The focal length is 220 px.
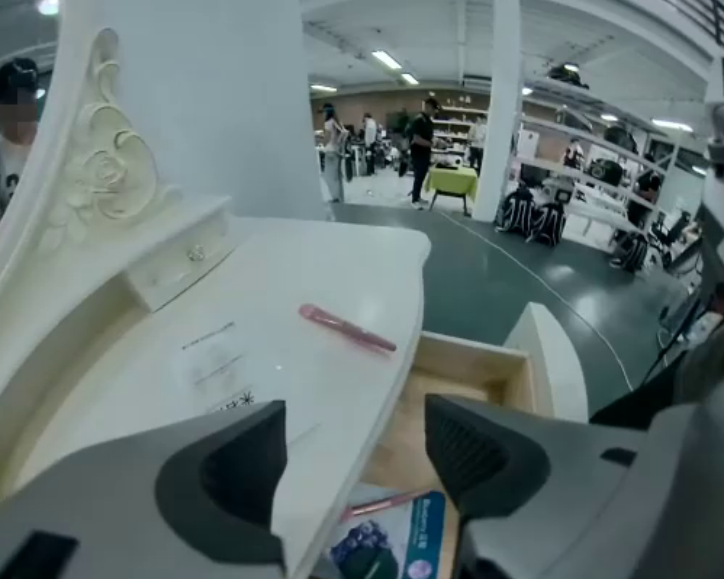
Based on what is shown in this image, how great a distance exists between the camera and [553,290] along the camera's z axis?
4.189ft

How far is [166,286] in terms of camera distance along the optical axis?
23.2 centimetres

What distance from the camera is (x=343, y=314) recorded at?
0.714ft

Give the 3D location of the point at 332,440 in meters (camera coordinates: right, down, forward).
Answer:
(-0.019, 0.101, 0.128)

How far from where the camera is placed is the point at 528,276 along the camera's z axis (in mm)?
1417

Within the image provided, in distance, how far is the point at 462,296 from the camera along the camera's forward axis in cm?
130.9

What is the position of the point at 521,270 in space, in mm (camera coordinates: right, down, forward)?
(1229, -148, 1479)

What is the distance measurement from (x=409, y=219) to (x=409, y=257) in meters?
2.28

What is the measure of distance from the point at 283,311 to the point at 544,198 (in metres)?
2.83

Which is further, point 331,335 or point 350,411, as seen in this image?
point 331,335

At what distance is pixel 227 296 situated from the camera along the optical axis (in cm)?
24.8

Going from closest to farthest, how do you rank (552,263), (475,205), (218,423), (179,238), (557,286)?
(218,423) → (179,238) → (557,286) → (552,263) → (475,205)

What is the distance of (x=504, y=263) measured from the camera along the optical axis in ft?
5.14

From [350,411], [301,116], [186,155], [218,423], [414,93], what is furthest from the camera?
[414,93]

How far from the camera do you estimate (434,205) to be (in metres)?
2.81

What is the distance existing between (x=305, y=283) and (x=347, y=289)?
5.4 centimetres

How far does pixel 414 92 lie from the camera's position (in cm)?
368.5

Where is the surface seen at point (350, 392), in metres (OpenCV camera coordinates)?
(-0.009, 0.078, 0.155)

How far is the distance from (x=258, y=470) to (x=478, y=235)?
231.6cm

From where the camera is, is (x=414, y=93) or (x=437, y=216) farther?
(x=414, y=93)

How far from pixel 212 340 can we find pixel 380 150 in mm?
5256

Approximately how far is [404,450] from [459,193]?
3119 mm

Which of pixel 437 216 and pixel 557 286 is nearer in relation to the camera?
pixel 557 286
